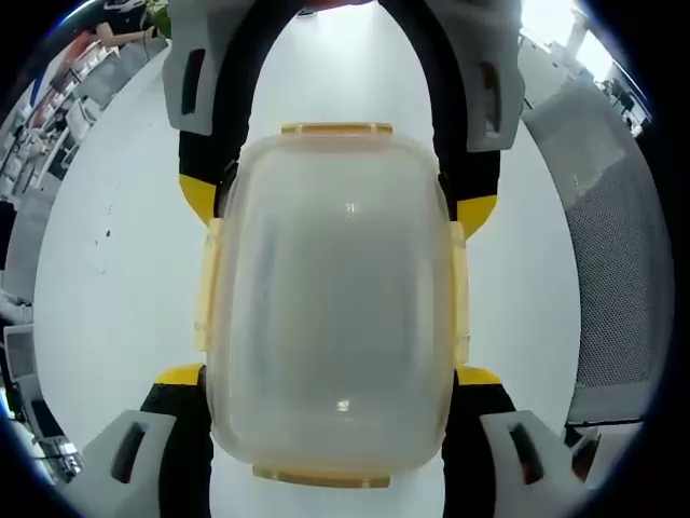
Looking at this photo, what's the depth of point (314, 314) in centimetres?
Answer:
Approximately 14.2cm.
Tell me the distance from the viewpoint to the box at (334, 302). Measure in centimetres.
Answer:
14.3cm.
How much further from the lens than point (198, 360) is point (530, 205) in centimetres?
Answer:
2.5cm farther.
does point (309, 193) sit closer to the lens than point (150, 195) does
Write 1 for yes and 0 for no.
Answer:
1
Figure out whether point (442, 136) or point (386, 249) is nearer the camera.
Answer:
It's point (442, 136).
What distance separates the box at (334, 302) from point (530, 205) in centimetres?
Answer:
My estimate is 22.5cm.
